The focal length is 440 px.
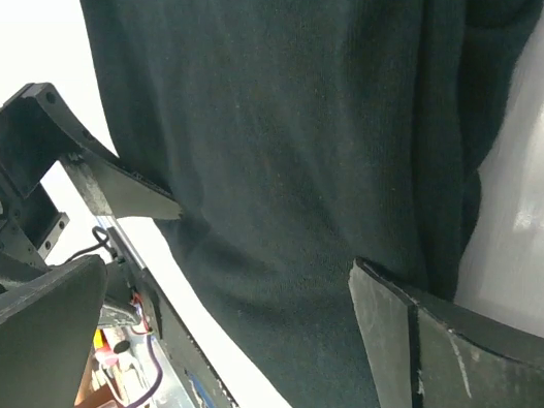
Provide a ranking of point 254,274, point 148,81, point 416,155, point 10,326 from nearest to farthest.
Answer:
point 10,326 < point 416,155 < point 254,274 < point 148,81

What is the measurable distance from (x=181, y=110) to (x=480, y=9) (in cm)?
15.6

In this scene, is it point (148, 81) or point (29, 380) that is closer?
point (29, 380)

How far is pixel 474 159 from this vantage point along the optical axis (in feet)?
0.36

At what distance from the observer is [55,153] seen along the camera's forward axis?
0.29 m

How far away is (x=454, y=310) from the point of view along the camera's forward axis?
0.10 meters

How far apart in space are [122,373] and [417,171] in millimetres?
1001

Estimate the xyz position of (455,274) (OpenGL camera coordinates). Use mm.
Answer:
(49, -19, -121)

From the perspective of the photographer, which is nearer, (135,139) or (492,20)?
(492,20)

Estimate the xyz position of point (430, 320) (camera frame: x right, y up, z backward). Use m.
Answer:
(0.034, -0.025, -0.095)

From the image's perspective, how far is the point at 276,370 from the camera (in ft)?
0.68

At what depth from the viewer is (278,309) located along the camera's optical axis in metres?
0.19

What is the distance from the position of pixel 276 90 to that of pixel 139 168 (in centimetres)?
16.4

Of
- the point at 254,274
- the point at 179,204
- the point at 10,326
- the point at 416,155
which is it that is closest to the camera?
the point at 10,326

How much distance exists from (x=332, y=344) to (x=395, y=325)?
60mm

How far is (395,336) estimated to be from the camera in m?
0.12

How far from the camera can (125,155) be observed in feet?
0.94

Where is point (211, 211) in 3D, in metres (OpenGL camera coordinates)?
(-0.032, -0.004, -0.228)

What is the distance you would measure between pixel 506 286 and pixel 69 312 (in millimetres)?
114

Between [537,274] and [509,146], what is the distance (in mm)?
31

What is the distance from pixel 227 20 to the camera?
157 millimetres

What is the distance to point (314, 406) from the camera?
0.19 meters

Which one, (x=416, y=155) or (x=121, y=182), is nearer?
(x=416, y=155)
